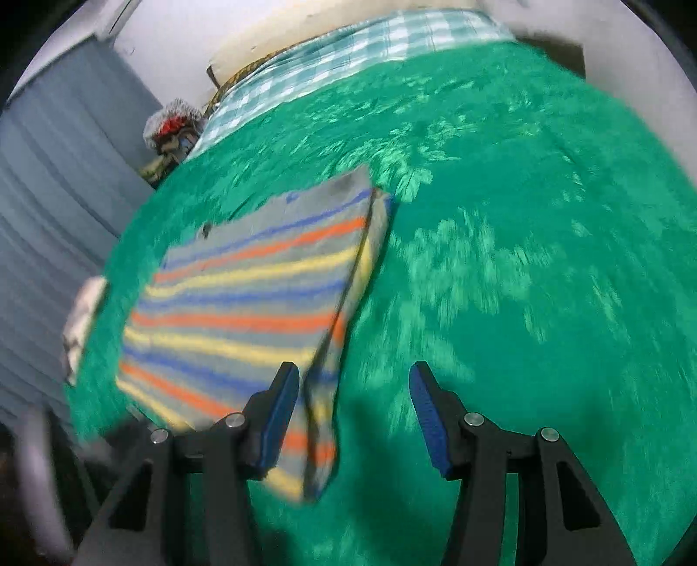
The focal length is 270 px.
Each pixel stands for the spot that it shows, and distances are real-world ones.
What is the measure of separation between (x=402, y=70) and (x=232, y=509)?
754 millimetres

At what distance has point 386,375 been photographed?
0.141m

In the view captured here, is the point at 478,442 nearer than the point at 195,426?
Yes

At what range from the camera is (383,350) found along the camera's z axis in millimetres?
149

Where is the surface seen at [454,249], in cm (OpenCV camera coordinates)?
(6.7, -3.1, 16.3)

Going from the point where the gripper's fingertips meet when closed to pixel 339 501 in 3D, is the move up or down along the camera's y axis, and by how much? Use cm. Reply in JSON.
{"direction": "down", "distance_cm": 7.0}

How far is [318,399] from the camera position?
0.483ft

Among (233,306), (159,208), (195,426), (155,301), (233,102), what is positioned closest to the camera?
(195,426)

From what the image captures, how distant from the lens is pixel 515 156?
0.570 ft

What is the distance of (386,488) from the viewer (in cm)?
10.8

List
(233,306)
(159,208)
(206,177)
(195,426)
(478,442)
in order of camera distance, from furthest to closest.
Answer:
(159,208) → (206,177) → (233,306) → (195,426) → (478,442)

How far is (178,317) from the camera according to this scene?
0.864ft

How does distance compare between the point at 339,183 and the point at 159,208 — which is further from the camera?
the point at 159,208

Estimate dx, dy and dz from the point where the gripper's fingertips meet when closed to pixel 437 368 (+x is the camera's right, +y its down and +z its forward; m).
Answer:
(0.043, 0.000, 0.001)

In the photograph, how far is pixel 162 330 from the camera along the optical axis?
0.884 feet

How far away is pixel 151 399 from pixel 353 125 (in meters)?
0.441

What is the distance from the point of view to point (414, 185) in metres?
0.210

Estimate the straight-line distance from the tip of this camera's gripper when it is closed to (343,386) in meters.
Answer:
0.023

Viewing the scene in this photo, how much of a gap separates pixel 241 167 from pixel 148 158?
2.097 metres

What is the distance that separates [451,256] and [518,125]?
0.184 meters

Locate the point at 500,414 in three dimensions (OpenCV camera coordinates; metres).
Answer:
(0.070, 0.055, 0.104)

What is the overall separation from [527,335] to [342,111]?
0.476 m

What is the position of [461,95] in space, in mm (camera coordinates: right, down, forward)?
(155, -283, 274)

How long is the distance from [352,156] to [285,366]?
10.23 inches

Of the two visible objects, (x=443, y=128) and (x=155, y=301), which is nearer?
(x=443, y=128)

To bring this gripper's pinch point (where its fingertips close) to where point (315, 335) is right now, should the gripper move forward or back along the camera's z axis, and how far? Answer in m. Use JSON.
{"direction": "forward", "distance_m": 0.041}

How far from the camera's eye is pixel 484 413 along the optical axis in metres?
0.108
